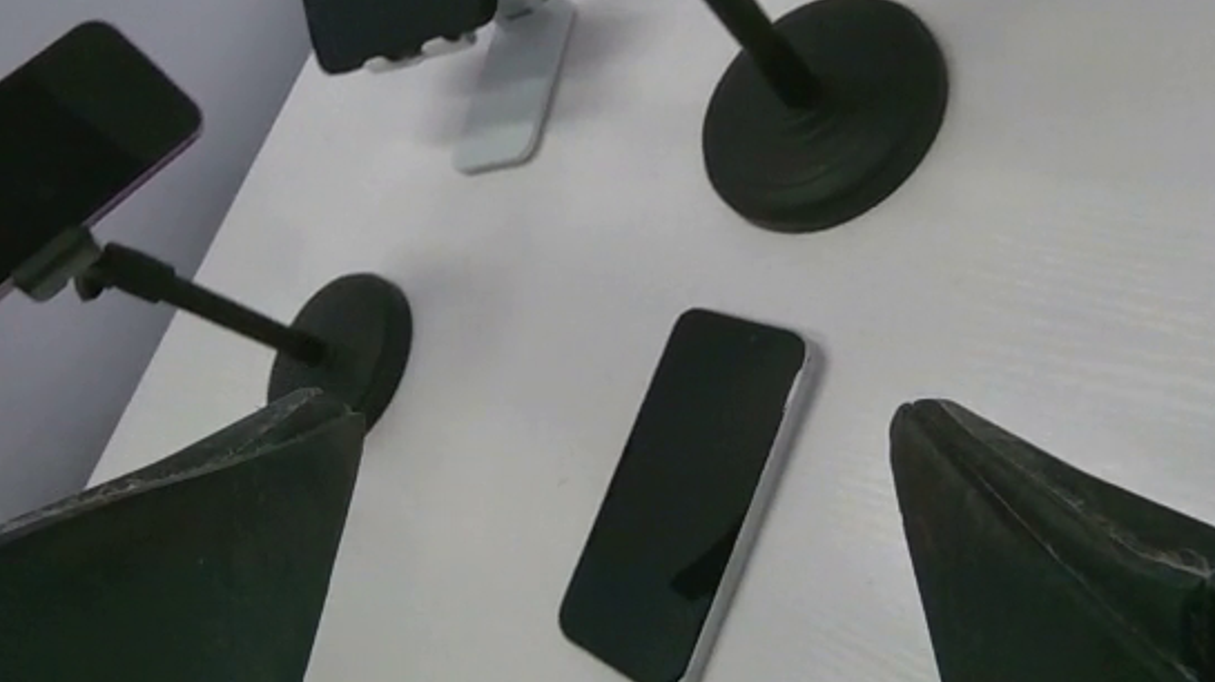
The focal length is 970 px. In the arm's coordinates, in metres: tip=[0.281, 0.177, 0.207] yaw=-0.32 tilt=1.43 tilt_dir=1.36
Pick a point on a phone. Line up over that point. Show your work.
Phone: at (714, 424)
Where the gripper would land: (1035, 622)
Offset right in the picture ≈ -0.105 m
Offset up in the picture ≈ 0.086 m
Picture right, in the arm's axes = (cos(yaw), sin(yaw)) = (cos(-0.32), sin(-0.32)) = (0.949, -0.315)
Picture up, in the arm's axes = (-sin(yaw), cos(yaw)) = (0.315, 0.949)
Move = offset right * picture right + offset up * picture up = -0.105 * (0.949, -0.315) + 0.086 * (0.315, 0.949) = (-0.073, 0.115) m
Target = tip + move = (0.281, 0.177) + (-0.073, 0.115) = (0.208, 0.292) m
Length of the move = sqrt((-0.073)^2 + 0.115^2) = 0.136 m
Lined up already (within 0.02 m)? 0.136 >= 0.02, so no
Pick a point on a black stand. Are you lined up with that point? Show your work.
Black stand: at (825, 108)
Where the gripper would land: (1035, 622)
Offset right in the picture ≈ -0.039 m
Offset up in the picture ≈ 0.207 m
Picture right, in the arm's axes = (cos(yaw), sin(yaw)) = (cos(-0.32), sin(-0.32)) = (0.949, -0.315)
Picture up, in the arm's axes = (-sin(yaw), cos(yaw)) = (0.315, 0.949)
Move = offset right * picture right + offset up * picture up = -0.039 * (0.949, -0.315) + 0.207 * (0.315, 0.949) = (0.028, 0.209) m
Target = tip + move = (0.281, 0.177) + (0.028, 0.209) = (0.309, 0.386) m
Length of the move = sqrt(0.028^2 + 0.209^2) = 0.211 m
Lined up (within 0.02 m)? 0.211 >= 0.02, so no
